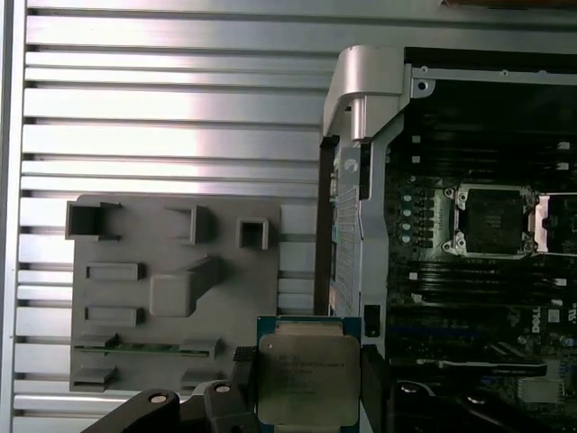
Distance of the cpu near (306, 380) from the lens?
149 mm
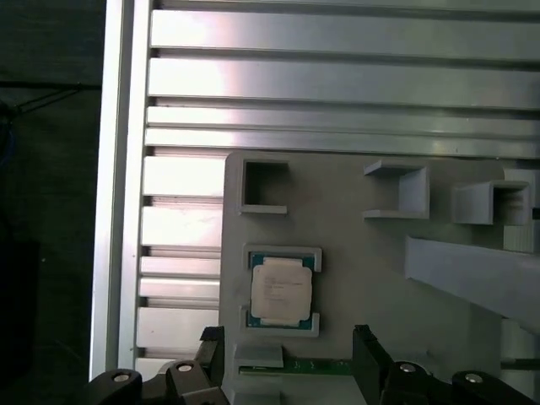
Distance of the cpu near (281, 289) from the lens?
242 mm
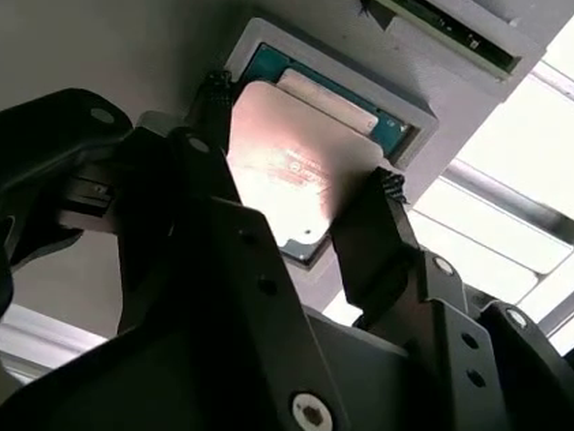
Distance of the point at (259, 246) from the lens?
89 mm
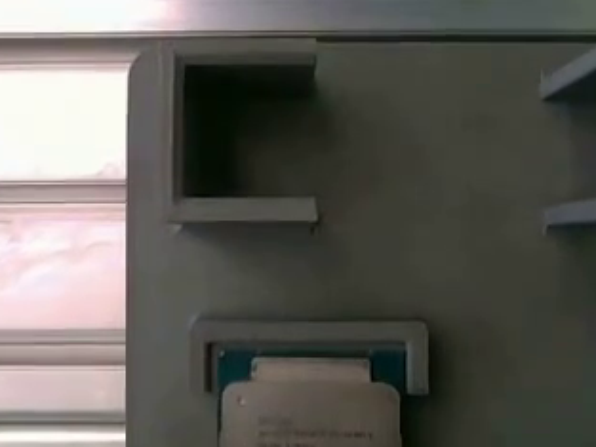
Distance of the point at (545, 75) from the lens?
198 mm
